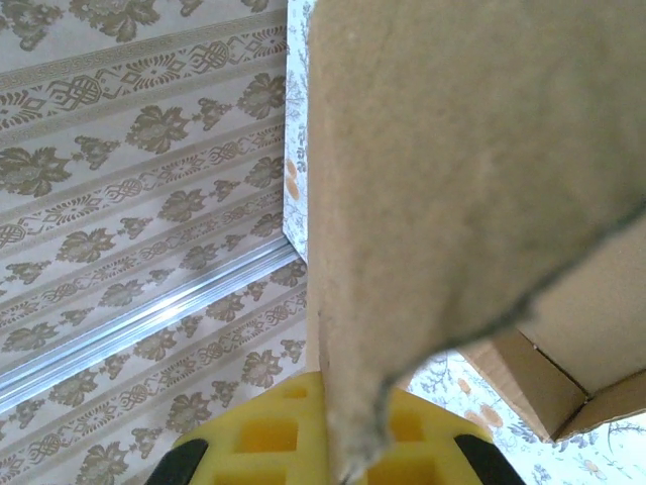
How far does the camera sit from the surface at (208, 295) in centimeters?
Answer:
73.3 cm
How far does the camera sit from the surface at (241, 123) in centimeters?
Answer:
51.5 cm
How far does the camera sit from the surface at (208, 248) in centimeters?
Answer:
68.1 cm
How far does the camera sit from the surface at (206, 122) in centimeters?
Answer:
48.1 cm
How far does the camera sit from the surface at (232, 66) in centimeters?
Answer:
44.2 cm
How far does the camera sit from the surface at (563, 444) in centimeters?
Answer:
34.3 cm
